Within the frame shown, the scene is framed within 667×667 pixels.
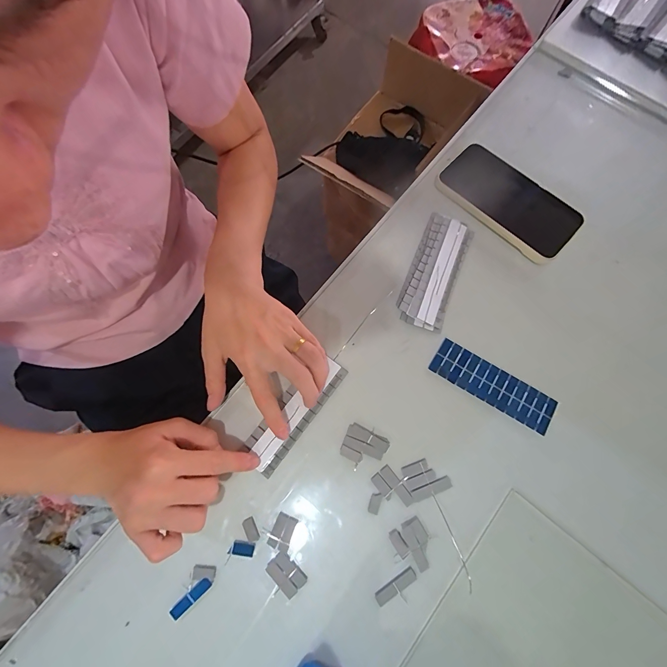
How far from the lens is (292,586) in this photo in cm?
28.2

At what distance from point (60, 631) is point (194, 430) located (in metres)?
0.196

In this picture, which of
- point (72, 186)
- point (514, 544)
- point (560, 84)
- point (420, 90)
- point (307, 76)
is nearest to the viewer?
point (72, 186)

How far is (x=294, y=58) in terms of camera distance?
1.547m

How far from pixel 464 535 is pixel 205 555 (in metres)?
0.233

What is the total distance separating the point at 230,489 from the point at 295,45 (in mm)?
2002

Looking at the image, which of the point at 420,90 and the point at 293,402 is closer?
the point at 293,402

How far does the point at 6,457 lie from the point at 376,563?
33.7cm

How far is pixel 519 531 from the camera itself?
296 mm

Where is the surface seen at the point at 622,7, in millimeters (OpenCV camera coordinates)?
(382, -431, 430)

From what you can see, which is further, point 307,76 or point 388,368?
point 307,76

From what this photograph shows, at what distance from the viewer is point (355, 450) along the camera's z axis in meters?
0.310

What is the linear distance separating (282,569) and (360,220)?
798 mm

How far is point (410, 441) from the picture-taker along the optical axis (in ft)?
1.029

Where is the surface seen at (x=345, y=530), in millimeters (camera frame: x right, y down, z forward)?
(11, 179, 296)

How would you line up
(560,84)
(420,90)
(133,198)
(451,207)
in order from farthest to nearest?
(420,90) > (560,84) > (451,207) > (133,198)

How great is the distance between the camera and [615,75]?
1.407ft

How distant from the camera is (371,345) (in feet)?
1.116

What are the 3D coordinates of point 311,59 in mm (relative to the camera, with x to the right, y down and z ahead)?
(-104, -1297, 1535)

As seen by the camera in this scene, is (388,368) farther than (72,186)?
Yes

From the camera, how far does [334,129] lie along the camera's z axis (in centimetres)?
156.1

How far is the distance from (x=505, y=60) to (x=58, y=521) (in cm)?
154.3

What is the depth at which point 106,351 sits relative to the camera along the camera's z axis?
14.71 inches
